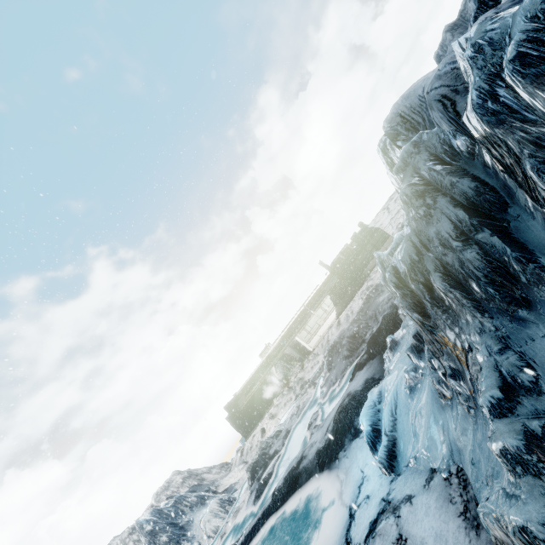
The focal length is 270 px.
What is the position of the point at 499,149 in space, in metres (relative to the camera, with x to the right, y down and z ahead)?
(2.78, -1.51, 3.34)

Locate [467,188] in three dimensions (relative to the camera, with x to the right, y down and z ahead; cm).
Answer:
(292, -125, 407)

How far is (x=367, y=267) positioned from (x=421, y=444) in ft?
103

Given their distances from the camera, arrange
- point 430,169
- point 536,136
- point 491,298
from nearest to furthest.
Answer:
point 536,136 < point 491,298 < point 430,169

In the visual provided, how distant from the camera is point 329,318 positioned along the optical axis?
3553 cm

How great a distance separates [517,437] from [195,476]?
35.5 m

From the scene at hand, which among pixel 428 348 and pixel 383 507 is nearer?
pixel 428 348

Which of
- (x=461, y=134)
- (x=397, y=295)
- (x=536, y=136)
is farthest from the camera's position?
(x=397, y=295)

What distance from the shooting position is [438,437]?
5426 mm

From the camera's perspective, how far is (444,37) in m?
31.7

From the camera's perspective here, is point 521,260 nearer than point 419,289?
Yes

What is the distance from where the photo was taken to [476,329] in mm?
3838

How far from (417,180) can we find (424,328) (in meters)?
2.67

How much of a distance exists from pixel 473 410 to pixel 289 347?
32.1 meters

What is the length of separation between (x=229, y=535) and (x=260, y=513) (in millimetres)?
6192

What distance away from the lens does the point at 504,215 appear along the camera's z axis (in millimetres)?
3672

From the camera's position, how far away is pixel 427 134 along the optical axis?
4.99 meters

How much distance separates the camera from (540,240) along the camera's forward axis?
3287mm

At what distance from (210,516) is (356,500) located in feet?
63.5

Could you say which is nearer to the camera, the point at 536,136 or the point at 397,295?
the point at 536,136

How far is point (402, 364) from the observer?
816 cm

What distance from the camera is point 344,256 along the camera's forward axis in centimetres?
3834

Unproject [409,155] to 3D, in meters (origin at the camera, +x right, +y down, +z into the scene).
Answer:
(2.64, -2.26, 5.26)
